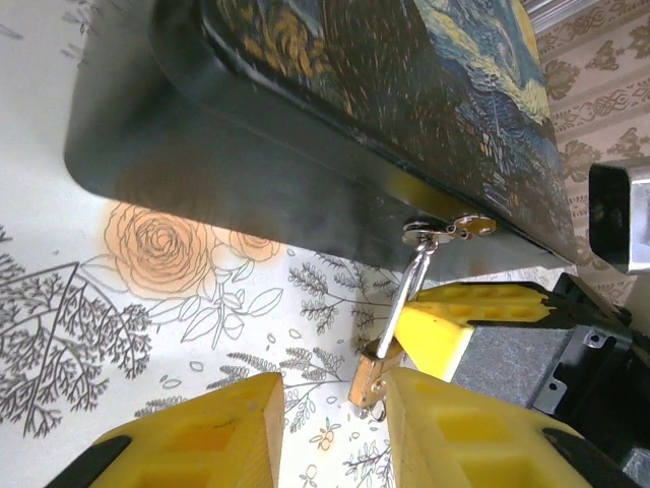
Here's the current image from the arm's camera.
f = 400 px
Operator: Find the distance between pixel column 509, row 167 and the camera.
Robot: 0.170 meters
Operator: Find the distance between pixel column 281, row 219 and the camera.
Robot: 0.151 meters
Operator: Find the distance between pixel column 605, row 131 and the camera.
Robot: 0.598 meters
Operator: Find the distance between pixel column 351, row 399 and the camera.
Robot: 0.188 meters
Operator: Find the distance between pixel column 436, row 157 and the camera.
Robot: 0.120 meters
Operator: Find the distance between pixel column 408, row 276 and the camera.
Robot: 0.167 meters
